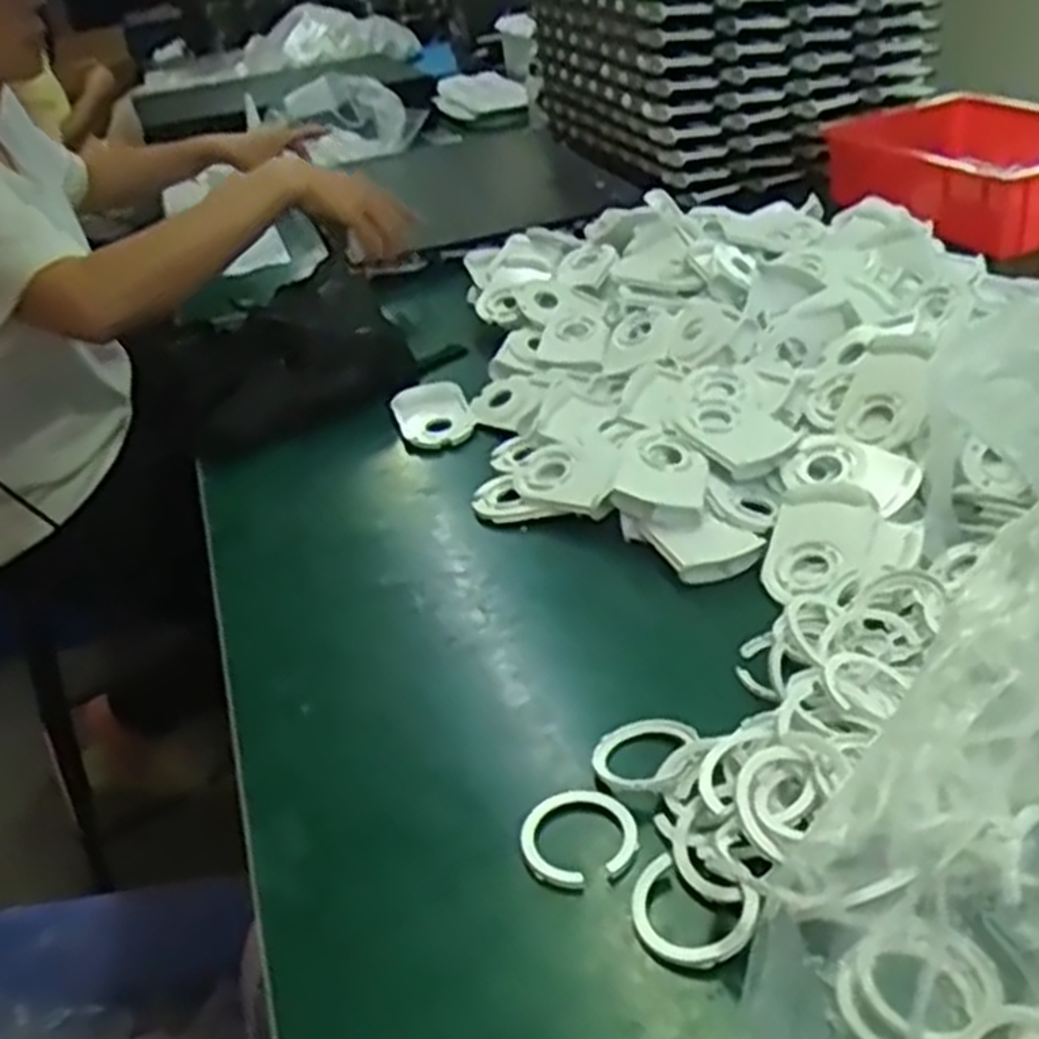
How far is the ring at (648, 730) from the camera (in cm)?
50.1
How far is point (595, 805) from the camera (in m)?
0.46
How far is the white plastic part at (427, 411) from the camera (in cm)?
84.3
